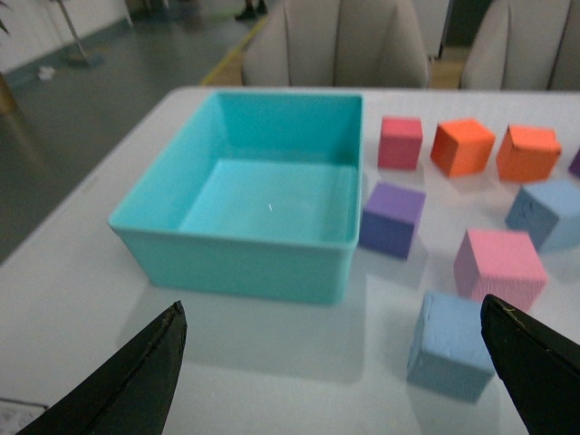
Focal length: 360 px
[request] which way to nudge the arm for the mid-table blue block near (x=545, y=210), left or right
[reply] Right for the mid-table blue block near (x=545, y=210).
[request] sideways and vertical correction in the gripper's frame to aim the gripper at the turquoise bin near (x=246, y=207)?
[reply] The in-plane displacement from the gripper axis to the turquoise bin near (x=246, y=207) amounts to 7.0 centimetres to the left and 17.1 centimetres down.
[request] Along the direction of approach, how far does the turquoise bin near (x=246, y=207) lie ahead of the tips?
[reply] 38.2 centimetres more.
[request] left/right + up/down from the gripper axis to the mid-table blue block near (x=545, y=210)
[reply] To center the mid-table blue block near (x=545, y=210) on the tool axis, the gripper moves 27.3 centimetres to the right and 11.7 centimetres down.
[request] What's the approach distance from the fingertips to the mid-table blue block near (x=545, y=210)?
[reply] The mid-table blue block near (x=545, y=210) is 27.2 centimetres ahead.
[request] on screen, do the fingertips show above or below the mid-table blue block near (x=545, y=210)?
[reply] The fingertips appear below the mid-table blue block near (x=545, y=210) in the camera image.
